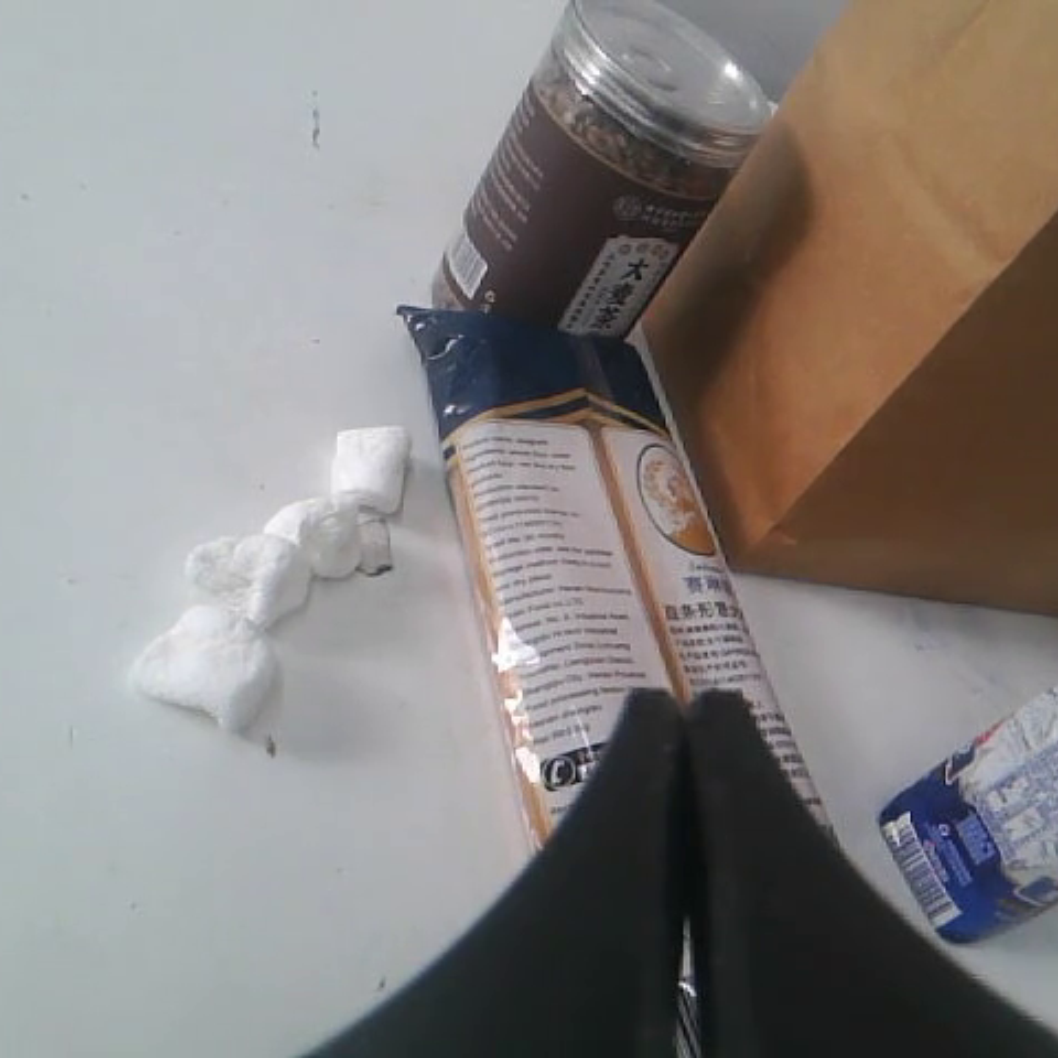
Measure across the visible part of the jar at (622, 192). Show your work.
True size ≈ 6.9 cm
Opposite edges: (505, 134), (694, 229)
Size in the image = √((694 - 505)² + (229 - 134)²) = 212 px
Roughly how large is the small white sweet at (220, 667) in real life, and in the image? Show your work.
True size ≈ 2.7 cm
Opposite edges: (157, 639), (268, 689)
Size in the image = √((268 - 157)² + (689 - 639)²) = 122 px
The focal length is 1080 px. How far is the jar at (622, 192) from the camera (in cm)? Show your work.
Depth = focal length × true size / size in the image = 1080 × 6.9 / 212 = 35.2 cm
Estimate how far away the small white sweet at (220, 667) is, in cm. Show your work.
Depth = focal length × true size / size in the image = 1080 × 2.7 / 122 = 23.9 cm
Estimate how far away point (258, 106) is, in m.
0.429
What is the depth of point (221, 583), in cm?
27.0
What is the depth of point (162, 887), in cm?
22.7
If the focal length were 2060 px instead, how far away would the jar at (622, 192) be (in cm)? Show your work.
Depth = focal length × true size / size in the image = 2060 × 6.9 / 212 = 67.0 cm
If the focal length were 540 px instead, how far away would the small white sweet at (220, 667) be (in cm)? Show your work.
Depth = focal length × true size / size in the image = 540 × 2.7 / 122 = 12.0 cm
